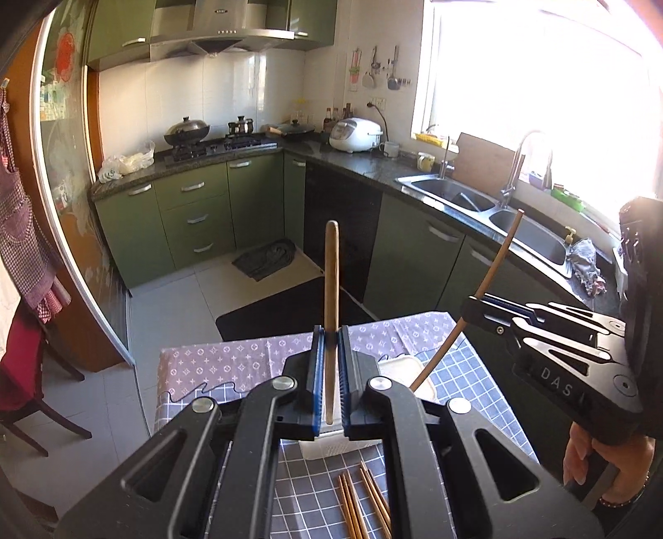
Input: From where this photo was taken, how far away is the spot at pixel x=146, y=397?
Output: 90.0cm
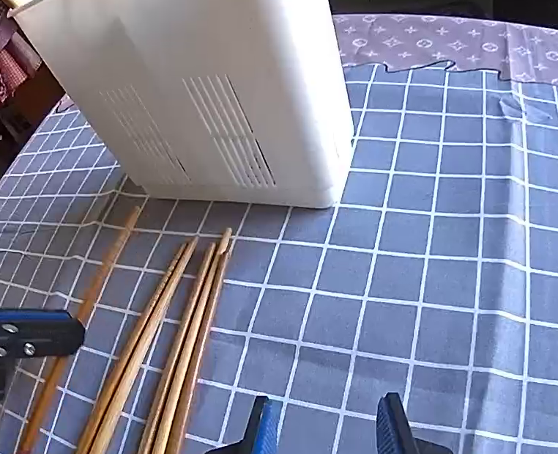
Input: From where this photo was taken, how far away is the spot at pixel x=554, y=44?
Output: 29.4cm
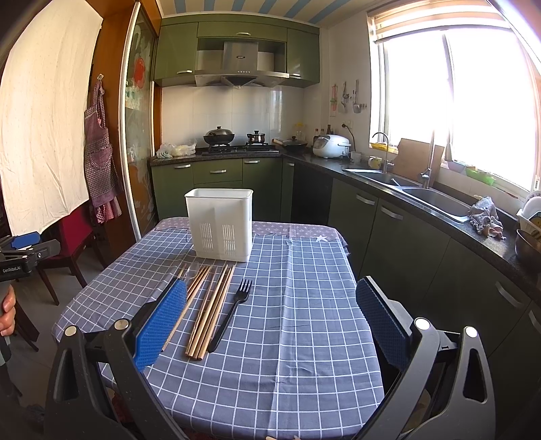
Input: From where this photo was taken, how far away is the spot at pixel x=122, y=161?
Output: 107.4cm
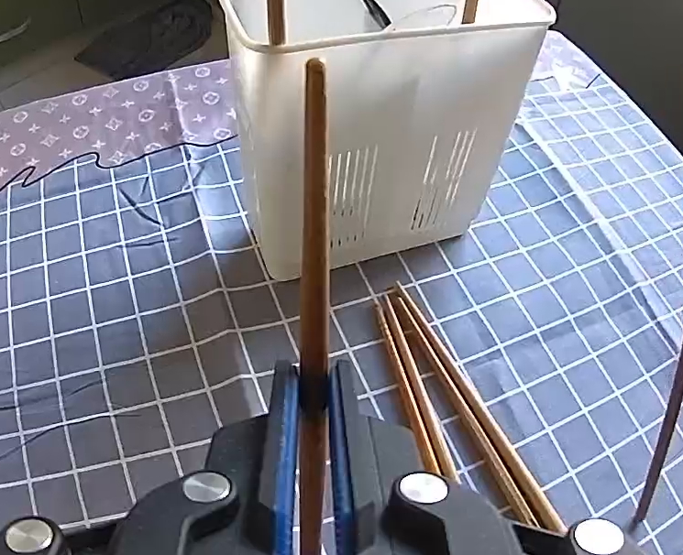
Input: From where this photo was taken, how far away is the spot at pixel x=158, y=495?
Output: 7.8cm
